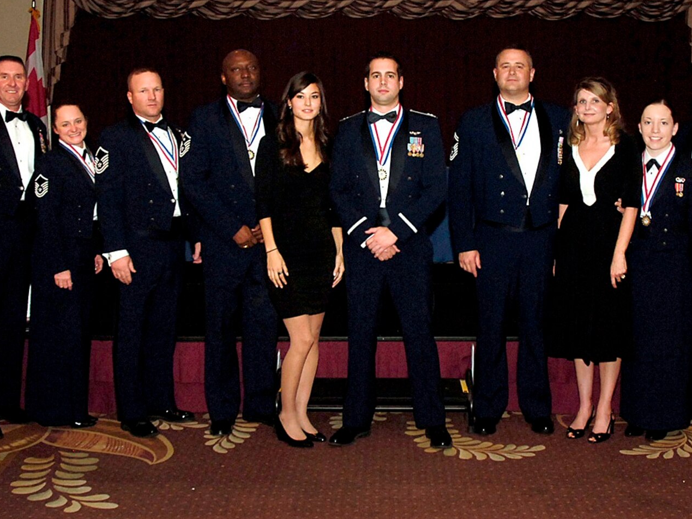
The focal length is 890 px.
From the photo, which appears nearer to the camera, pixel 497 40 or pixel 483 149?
pixel 483 149

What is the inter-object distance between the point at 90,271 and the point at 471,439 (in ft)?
6.28

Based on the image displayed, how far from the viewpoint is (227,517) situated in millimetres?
3217

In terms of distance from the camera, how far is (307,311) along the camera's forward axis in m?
3.79

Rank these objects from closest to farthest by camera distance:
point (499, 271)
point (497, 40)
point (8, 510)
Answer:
1. point (8, 510)
2. point (499, 271)
3. point (497, 40)

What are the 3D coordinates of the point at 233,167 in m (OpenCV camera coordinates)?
(-0.50, -0.41, 4.02)

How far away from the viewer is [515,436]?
4032mm

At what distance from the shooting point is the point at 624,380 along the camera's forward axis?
4032 mm

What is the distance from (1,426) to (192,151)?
1.60 metres

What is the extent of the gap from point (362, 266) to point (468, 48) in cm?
533

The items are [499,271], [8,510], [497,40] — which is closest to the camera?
[8,510]

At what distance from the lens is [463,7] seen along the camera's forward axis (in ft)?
26.4

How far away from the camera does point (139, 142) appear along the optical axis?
13.3 ft

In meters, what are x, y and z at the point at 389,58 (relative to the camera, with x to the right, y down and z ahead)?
(0.18, -0.86, 3.77)

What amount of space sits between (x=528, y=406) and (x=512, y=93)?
1.43m

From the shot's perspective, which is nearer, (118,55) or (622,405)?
(622,405)

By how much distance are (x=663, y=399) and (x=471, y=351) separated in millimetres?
989

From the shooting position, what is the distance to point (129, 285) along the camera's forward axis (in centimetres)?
408

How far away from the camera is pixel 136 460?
383 cm

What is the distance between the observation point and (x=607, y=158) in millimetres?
3782

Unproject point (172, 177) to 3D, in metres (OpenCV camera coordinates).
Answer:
(-0.79, -0.37, 4.10)

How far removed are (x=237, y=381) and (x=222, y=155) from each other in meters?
1.06

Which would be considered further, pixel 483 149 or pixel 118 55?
pixel 118 55
